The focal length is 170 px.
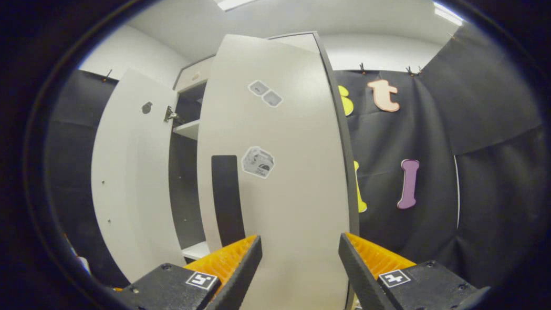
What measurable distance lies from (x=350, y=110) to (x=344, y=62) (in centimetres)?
49.3

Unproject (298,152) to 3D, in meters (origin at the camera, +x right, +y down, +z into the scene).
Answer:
(0.040, -0.005, 0.291)

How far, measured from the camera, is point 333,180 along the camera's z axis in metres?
0.289

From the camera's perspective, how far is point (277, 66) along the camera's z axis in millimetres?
321

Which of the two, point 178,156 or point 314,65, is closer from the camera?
point 314,65

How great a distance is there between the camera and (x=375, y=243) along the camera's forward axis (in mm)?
654

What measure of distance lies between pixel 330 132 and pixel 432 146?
0.809 metres

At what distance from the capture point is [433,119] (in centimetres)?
63.3

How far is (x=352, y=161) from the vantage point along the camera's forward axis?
0.970 ft

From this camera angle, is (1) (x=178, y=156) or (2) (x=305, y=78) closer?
(2) (x=305, y=78)

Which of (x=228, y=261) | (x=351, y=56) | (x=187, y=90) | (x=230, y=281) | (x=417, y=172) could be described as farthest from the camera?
(x=351, y=56)

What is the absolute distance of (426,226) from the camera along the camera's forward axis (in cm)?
55.9

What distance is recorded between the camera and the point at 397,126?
0.725 m

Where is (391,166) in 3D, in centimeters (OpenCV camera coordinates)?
(57.7, 5.2, 70.0)

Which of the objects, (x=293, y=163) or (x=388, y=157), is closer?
(x=293, y=163)

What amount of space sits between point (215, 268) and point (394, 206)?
0.885 metres

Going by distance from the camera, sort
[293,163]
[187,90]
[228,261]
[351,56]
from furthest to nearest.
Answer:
1. [351,56]
2. [187,90]
3. [293,163]
4. [228,261]

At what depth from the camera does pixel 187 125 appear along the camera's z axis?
1.538 ft

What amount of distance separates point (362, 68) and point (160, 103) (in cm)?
114.8

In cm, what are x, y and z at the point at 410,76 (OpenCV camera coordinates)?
(86.8, -64.2, 73.8)

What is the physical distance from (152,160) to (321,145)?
1.447 feet

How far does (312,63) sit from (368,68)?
870mm

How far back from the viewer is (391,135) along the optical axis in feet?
2.396
